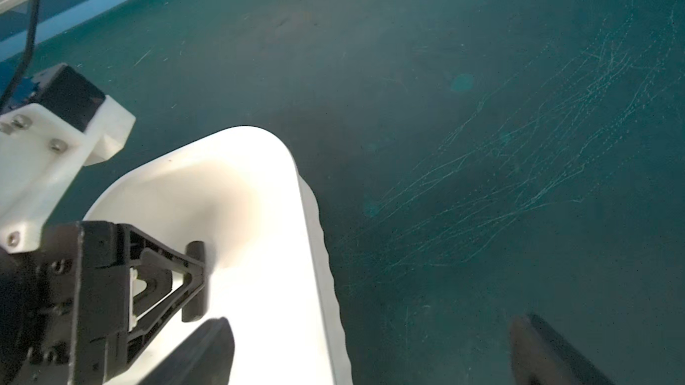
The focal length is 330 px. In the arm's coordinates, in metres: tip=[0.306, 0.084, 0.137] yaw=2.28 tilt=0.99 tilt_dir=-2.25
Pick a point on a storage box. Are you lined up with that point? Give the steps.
Storage box: at (258, 179)
Where the gripper would land if it went straight down: (421, 348)
Error right in the image ≈ -0.113 m
Error up in the image ≈ 0.108 m
Image right, in the arm's axes = (cos(yaw), sin(yaw)) = (cos(2.28), sin(2.28)) = (-0.651, 0.759)
Image up, in the arm's axes = (-sin(yaw), cos(yaw)) = (-0.759, -0.651)
Move = error right · image right + error up · image up = -0.113 · (-0.651, 0.759) + 0.108 · (-0.759, -0.651) = (-0.008, -0.156) m
Goal = tip + move = (0.306, 0.084) + (-0.008, -0.156) = (0.298, -0.072) m
Distance to move = √((-0.008)² + (-0.156)²) = 0.156 m
Lined up (within 0.02 m)? 0.156 ≥ 0.02, so no
